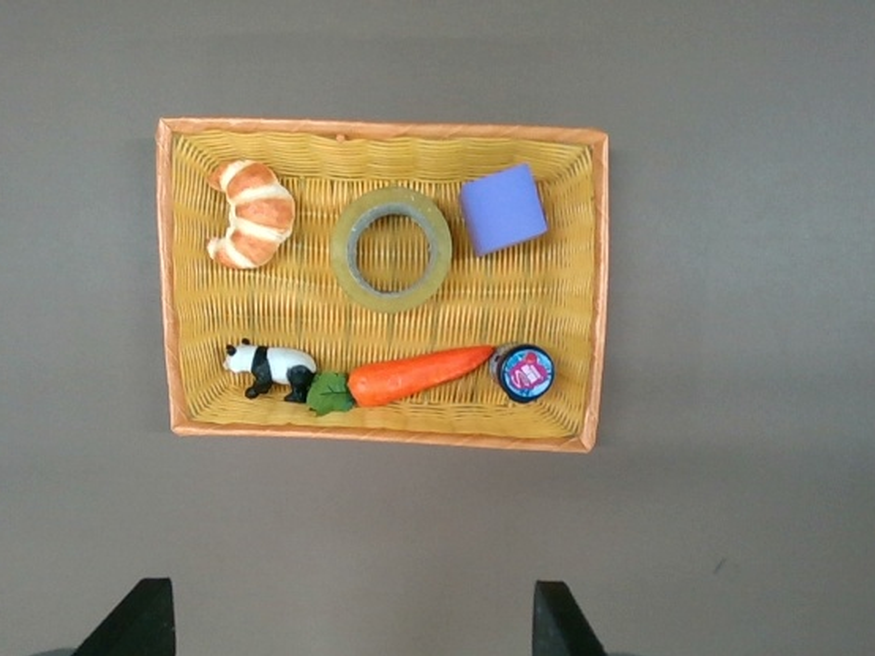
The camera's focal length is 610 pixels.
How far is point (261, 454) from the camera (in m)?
0.64
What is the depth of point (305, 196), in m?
0.60
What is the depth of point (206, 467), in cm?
64.1
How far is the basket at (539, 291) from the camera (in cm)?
54.7
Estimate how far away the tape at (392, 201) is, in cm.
56.1
